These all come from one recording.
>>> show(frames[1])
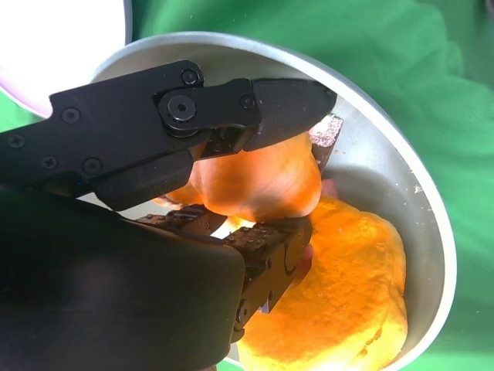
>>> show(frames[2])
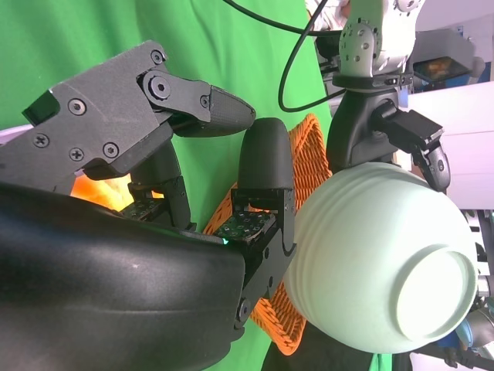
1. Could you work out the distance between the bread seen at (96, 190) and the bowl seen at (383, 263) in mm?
227
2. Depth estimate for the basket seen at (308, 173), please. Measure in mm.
514
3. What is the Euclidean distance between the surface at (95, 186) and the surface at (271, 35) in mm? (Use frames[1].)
133
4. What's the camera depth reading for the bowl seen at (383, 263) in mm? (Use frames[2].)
247
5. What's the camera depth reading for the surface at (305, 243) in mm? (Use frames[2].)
288
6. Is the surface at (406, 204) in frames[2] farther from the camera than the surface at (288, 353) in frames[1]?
yes
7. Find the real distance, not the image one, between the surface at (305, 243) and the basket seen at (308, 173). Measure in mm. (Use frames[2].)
242
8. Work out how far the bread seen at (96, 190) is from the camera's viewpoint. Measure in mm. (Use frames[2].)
200
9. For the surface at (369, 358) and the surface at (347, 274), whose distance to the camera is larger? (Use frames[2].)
surface at (369, 358)
